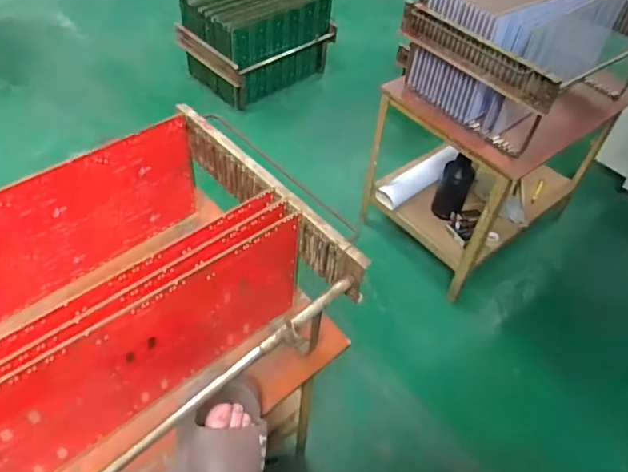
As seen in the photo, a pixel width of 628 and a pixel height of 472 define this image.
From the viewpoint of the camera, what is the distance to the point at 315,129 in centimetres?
192.2

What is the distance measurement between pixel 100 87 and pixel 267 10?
70.2 centimetres

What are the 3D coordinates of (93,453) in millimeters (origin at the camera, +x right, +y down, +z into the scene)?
(-277, 272, 658)

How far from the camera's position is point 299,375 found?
29.28 inches

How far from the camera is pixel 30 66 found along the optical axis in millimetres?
1953

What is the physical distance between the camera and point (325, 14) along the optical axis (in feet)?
6.814

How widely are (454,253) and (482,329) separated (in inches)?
9.46

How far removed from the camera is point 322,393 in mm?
1236

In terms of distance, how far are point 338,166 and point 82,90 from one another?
100.7cm

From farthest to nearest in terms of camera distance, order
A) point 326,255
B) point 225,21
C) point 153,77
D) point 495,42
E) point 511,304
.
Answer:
1. point 153,77
2. point 225,21
3. point 511,304
4. point 495,42
5. point 326,255

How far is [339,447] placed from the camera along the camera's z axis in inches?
46.85

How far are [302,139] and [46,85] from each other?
987 millimetres

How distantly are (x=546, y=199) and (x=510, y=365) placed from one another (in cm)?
60.1

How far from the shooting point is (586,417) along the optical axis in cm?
121.4

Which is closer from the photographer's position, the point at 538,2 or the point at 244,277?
the point at 244,277

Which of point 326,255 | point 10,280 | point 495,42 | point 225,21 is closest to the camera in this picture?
point 326,255

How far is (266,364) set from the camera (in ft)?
2.444

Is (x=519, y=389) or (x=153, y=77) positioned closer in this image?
(x=519, y=389)

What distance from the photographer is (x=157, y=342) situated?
0.625m

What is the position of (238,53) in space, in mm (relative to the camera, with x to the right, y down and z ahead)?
(-287, -700, 1892)

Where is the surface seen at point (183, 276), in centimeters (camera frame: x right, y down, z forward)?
(-14.6, 4.4, 57.3)

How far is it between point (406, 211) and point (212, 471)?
40.24 inches

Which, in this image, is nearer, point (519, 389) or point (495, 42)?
point (495, 42)
